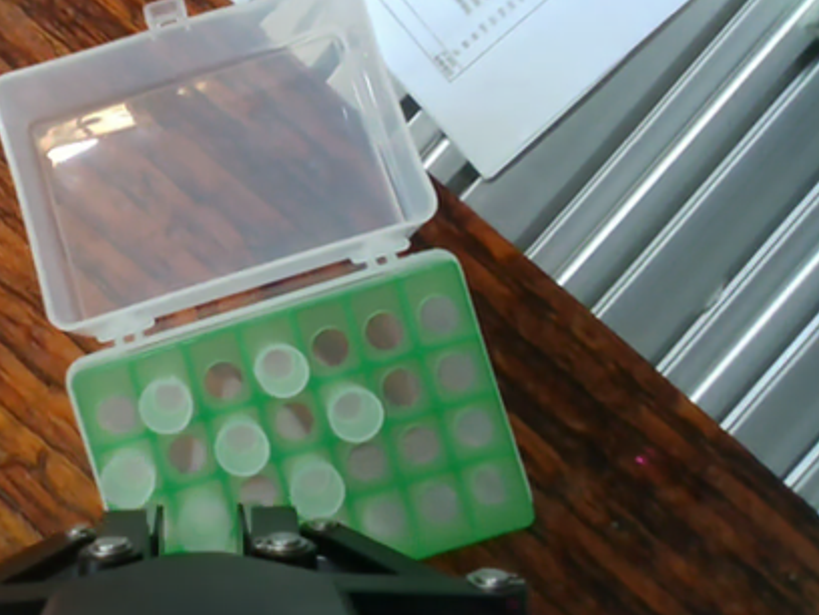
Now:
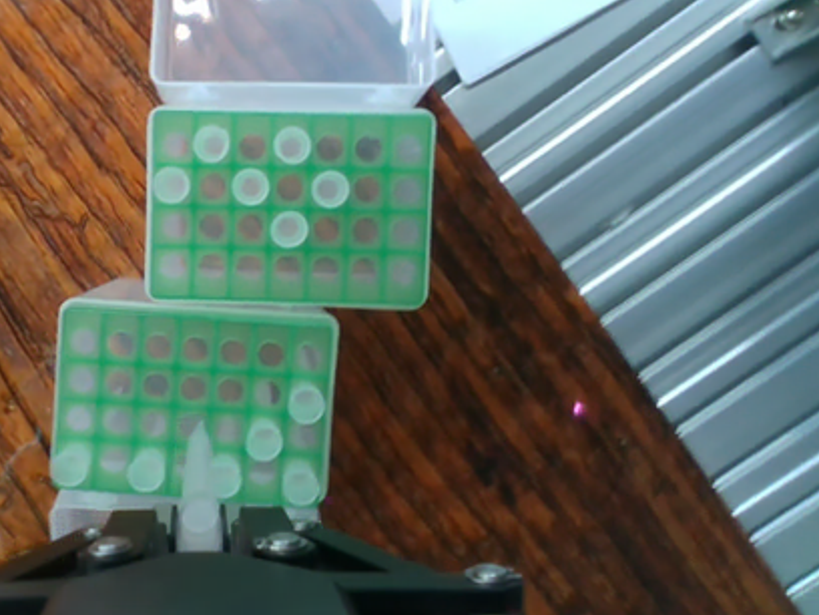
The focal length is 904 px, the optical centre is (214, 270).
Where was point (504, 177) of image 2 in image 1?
[564, 280]
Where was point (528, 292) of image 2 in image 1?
[630, 417]
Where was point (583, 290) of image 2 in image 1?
[695, 397]
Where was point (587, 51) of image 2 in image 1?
[625, 102]
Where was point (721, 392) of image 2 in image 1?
out of view
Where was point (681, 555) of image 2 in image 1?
out of view
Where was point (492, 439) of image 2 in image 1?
[631, 614]
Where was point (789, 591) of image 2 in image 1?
out of view
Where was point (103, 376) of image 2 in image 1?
out of view
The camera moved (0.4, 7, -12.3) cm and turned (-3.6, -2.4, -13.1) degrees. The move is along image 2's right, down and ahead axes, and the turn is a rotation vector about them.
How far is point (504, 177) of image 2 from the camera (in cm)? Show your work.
Match in image 1: (564, 280)
Lens distortion: small
Corrected for the turn = (564, 280) rotated by (3.6, 2.4, 13.1) degrees = (602, 308)
Shift in y = 308 - 177 = 131 px
Pixels from centre = 308 - 270 = 38 px
Depth = (focal length * move down - pixels from centre * move ahead) / shift = (904 * 7 - 38 * (-12.3)) / 131 = (6328 - (-467.4)) / 131 = 6795.4 / 131 = 51.9 cm
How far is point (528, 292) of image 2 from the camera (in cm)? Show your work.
Match in image 1: (630, 417)
Lens distortion: small
Corrected for the turn = (630, 417) rotated by (3.6, 2.4, 13.1) degrees = (633, 457)
Shift in y = 457 - 292 = 165 px
Pixels from centre = 457 - 270 = 187 px
Depth = (focal length * move down - pixels from centre * move ahead) / shift = (904 * 7 - 187 * (-12.3)) / 165 = (6328 - (-2300.1)) / 165 = 8628.1 / 165 = 52.3 cm
